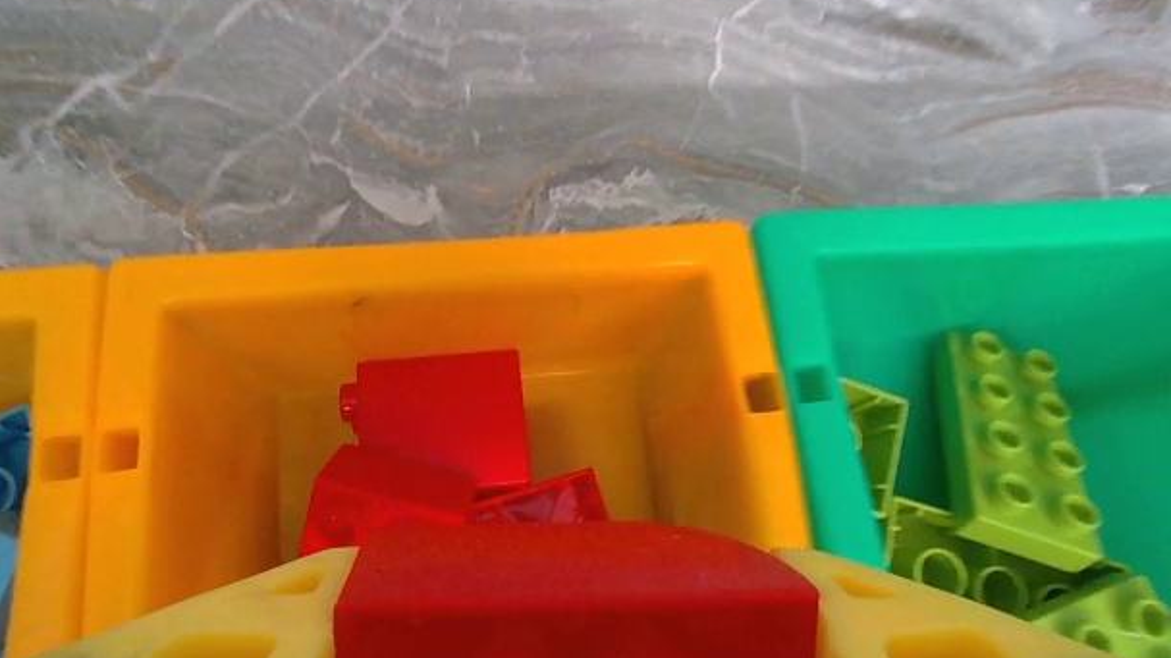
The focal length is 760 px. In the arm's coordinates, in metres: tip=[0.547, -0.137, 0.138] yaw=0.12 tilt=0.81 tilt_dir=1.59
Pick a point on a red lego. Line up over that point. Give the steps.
Red lego: pixel (573, 630)
Going straight down, the gripper lands at: (573, 596)
Gap right in the image ≈ -0.003 m
Gap up in the image ≈ -0.003 m
Image right, in the arm's axes = (cos(yaw), sin(yaw)) = (cos(0.12), sin(0.12)) = (0.993, 0.120)
Image up, in the arm's axes = (-sin(yaw), cos(yaw)) = (-0.120, 0.993)
Move = gap right · image right + gap up · image up = -0.003 · (0.993, 0.120) + (-0.003) · (-0.120, 0.993) = (-0.003, -0.003) m
New position = tip + move = (0.547, -0.137) + (-0.003, -0.003) = (0.544, -0.140) m
Length of the move = √((-0.003)² + (-0.003)²) = 0.004 m
Lined up before the move (within 0.02 m)? 0.004 < 0.02, so yes
